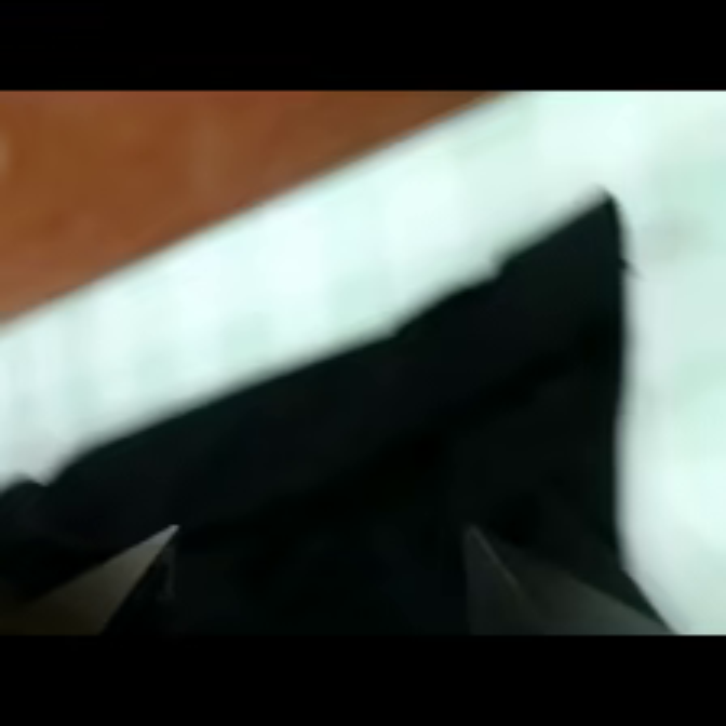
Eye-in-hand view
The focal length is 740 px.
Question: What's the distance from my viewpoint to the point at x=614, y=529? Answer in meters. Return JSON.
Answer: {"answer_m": 0.288}

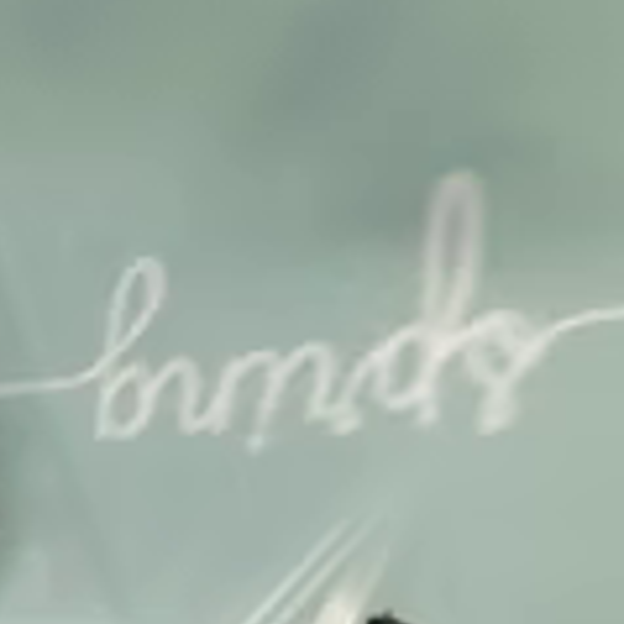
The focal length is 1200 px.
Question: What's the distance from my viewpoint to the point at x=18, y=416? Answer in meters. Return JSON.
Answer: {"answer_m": 0.275}

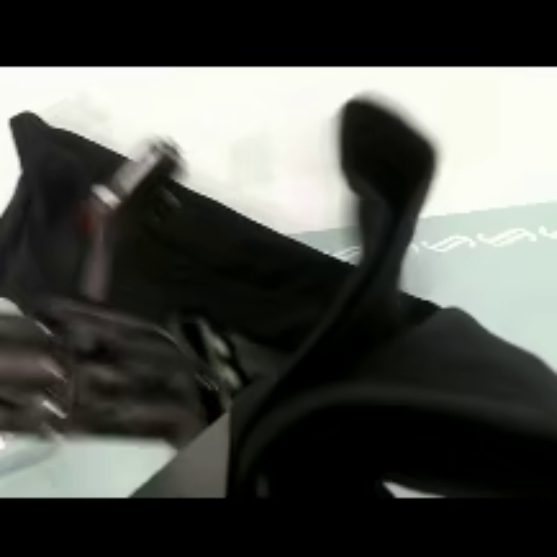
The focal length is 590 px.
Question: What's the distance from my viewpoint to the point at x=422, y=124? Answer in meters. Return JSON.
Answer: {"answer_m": 0.412}

